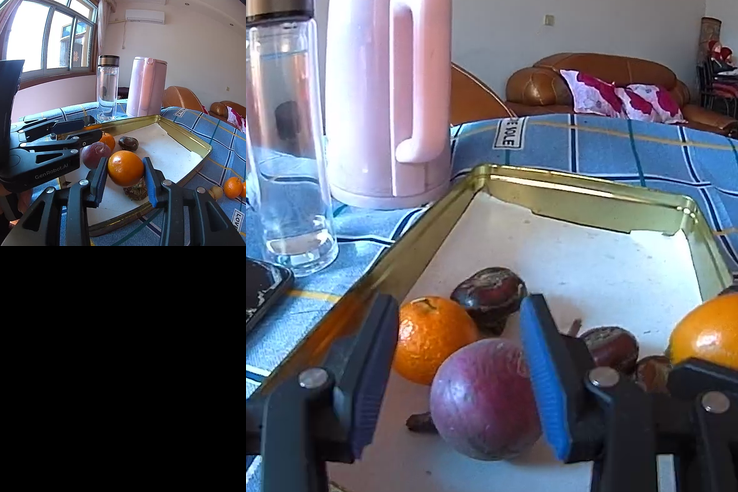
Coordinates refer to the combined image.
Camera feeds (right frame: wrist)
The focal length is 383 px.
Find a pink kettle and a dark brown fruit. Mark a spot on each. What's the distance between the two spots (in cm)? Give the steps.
Pink kettle: pixel (389, 94), depth ≈ 32.6 cm
Dark brown fruit: pixel (489, 291), depth ≈ 20.7 cm
Gap across the image ≈ 16.6 cm
Depth gap = 32.6 - 20.7 = 11.9 cm
Straight-line distance = √(gap across the image² + depth gap²) = √(16.6² + 11.9²) = 20.4 cm
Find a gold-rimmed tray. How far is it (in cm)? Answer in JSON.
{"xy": [595, 188], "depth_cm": 31.1}
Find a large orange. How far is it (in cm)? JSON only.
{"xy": [727, 341], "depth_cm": 9.0}
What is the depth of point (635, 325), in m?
0.21
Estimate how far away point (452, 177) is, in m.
0.44
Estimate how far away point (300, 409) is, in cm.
6.6
